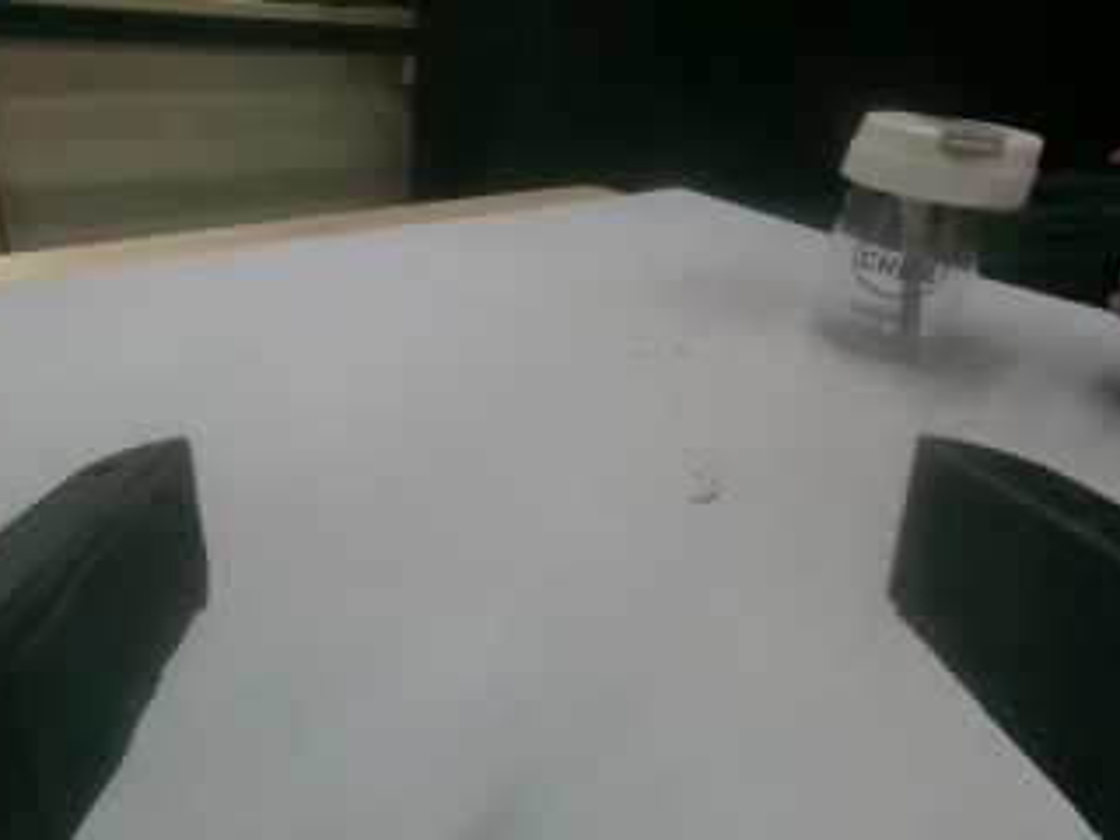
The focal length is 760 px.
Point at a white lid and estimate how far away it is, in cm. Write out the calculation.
Pixel: (932, 159)
Endpoints: (935, 202), (949, 119)
Size in the image = √((949 - 935)² + (202 - 119)²) = 84 px
Actual size ≈ 3.7 cm
Distance = focal length · actual size / size in the image = 760 · 3.7 / 84 = 33.5 cm
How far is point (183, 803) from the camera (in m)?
0.155
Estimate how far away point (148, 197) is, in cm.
159.1
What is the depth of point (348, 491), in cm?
25.2
